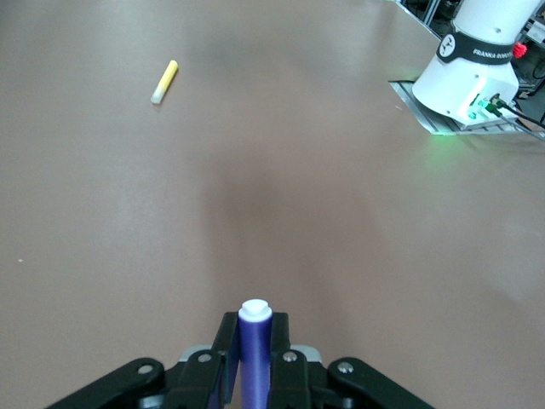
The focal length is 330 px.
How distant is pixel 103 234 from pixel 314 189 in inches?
10.95

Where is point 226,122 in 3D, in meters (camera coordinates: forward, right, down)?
(0.549, -0.080, -0.143)

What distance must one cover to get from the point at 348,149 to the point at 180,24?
1.744 ft

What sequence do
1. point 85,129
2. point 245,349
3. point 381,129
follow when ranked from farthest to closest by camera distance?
1. point 381,129
2. point 85,129
3. point 245,349

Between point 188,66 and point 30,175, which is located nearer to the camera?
point 30,175

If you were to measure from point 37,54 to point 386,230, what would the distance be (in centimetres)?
68.9

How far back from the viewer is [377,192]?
0.49m

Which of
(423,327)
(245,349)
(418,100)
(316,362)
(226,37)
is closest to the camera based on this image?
(316,362)

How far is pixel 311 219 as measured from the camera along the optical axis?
17.22 inches

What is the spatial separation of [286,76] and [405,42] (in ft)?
1.41

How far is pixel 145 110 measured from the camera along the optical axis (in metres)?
0.54

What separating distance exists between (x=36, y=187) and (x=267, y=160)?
0.31m

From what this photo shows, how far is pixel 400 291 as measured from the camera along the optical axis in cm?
38.3

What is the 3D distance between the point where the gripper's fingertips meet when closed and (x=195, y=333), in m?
0.18

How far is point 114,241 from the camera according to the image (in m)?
0.38

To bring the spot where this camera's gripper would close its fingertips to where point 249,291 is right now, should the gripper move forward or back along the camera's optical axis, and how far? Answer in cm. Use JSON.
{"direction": "forward", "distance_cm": 19.3}

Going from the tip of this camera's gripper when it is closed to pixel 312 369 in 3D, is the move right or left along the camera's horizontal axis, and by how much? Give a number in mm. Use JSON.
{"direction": "right", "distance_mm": 24}

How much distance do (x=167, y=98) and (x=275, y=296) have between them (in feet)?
1.33

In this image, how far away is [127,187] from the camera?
0.43 m

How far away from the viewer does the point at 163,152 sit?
485mm

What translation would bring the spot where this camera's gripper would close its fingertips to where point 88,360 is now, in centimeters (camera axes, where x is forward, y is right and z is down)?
(12.8, -15.7, 7.4)

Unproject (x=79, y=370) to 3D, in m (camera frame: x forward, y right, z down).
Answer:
(0.287, -0.171, 0.142)

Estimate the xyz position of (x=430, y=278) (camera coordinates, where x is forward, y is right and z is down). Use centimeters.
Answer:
(40.0, 18.9, 8.5)

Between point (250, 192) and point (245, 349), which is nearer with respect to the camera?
point (245, 349)

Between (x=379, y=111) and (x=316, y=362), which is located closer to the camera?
(x=316, y=362)

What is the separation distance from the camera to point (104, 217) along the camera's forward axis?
0.40 meters

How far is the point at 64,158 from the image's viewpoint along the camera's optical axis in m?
0.45
